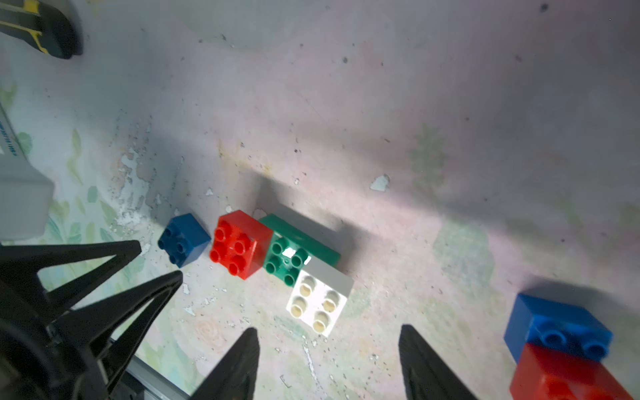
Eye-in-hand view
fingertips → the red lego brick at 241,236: 7.9 centimeters
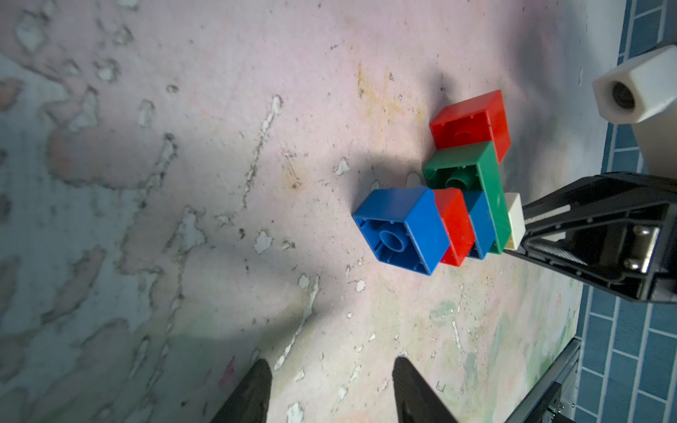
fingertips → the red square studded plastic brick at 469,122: 12.8 centimeters
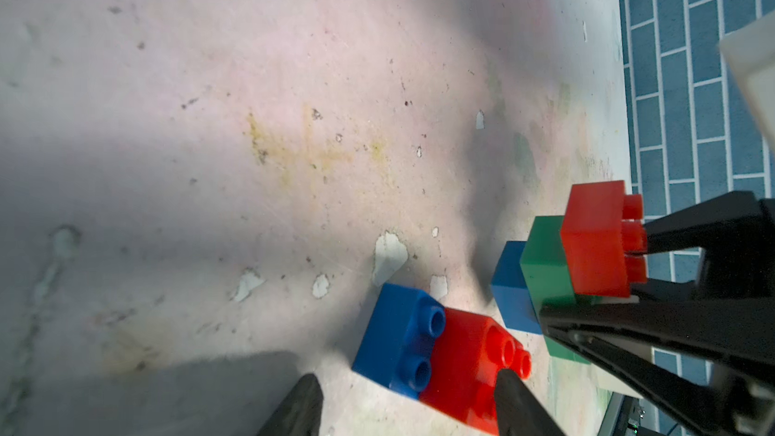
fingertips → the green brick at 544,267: 7.4 centimeters
